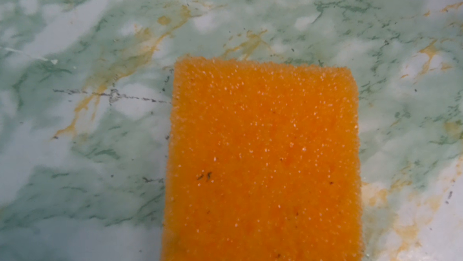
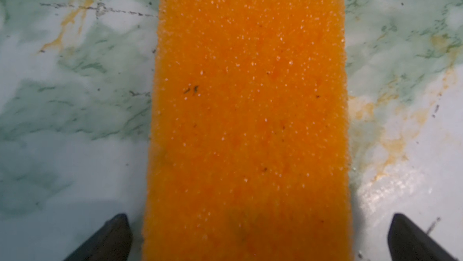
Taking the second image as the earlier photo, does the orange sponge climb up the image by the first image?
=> no
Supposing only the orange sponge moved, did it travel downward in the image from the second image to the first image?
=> yes
